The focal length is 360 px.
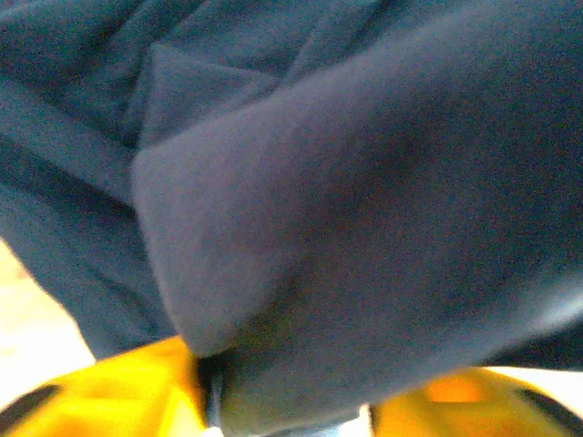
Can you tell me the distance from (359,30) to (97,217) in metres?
0.14

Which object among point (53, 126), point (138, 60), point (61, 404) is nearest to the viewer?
point (61, 404)

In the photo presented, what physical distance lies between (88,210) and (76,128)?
34mm

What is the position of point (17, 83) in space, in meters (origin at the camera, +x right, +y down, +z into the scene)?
(-0.101, -0.052, 0.133)

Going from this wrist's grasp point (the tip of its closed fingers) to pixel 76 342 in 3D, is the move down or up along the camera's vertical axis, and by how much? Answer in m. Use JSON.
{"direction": "down", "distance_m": 0.023}

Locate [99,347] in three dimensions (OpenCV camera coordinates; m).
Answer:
(-0.085, 0.058, 0.163)

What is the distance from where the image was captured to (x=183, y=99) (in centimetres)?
15.4

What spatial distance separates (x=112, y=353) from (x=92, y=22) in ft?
0.47

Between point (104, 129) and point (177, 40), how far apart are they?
51 millimetres

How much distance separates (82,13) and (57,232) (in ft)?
0.30

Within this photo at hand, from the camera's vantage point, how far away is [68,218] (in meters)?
0.15

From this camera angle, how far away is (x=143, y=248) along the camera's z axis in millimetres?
162

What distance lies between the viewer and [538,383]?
194 mm

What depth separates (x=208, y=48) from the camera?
0.16 meters

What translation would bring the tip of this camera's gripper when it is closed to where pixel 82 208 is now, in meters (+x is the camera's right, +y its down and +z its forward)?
(-0.087, -0.040, 0.057)

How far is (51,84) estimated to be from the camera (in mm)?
149

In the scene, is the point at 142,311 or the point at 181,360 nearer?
the point at 181,360

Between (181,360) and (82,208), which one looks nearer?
(181,360)

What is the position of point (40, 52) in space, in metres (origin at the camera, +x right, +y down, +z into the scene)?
(-0.098, -0.068, 0.142)

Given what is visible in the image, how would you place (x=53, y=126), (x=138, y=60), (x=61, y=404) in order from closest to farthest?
(x=61, y=404) < (x=53, y=126) < (x=138, y=60)

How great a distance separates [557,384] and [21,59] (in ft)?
0.99

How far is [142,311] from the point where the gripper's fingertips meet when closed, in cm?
9.7

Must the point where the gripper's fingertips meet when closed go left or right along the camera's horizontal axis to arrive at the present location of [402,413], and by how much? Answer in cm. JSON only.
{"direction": "right", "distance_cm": 2.2}

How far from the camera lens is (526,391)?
0.208 feet

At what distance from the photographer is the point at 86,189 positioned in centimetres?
15.3

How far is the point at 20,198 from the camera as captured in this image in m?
0.14
